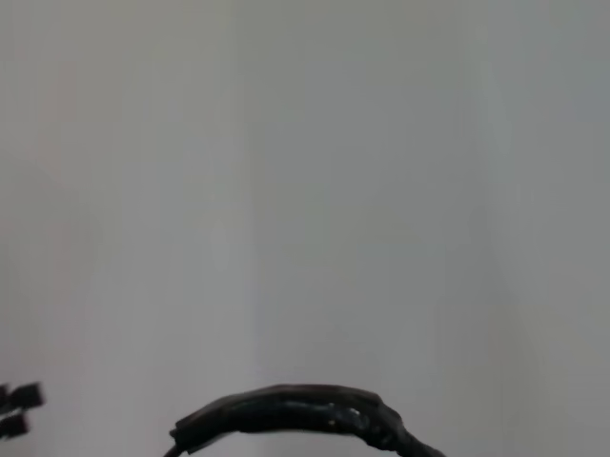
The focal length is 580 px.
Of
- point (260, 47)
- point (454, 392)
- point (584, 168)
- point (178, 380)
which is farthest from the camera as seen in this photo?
point (178, 380)

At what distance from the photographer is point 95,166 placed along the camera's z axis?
68.8 cm

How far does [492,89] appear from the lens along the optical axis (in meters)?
0.443

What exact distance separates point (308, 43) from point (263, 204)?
0.514ft

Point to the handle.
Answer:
(286, 415)

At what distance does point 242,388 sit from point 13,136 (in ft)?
1.502

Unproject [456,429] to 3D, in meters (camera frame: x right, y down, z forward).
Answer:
(0.119, 0.165, 0.479)

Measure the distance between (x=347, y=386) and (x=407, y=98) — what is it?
261 millimetres

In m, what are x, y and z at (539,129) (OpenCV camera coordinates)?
(0.167, -0.074, 0.426)

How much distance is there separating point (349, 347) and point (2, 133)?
1.834 ft

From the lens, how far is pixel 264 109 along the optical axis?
0.557 meters

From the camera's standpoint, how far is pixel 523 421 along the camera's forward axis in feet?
1.472

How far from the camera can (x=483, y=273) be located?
0.457 m

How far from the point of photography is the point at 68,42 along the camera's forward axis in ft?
2.238

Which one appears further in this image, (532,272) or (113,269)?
(113,269)

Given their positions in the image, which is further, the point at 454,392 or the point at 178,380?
the point at 178,380

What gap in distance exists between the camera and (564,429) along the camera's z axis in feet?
1.419

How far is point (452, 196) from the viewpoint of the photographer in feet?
1.533
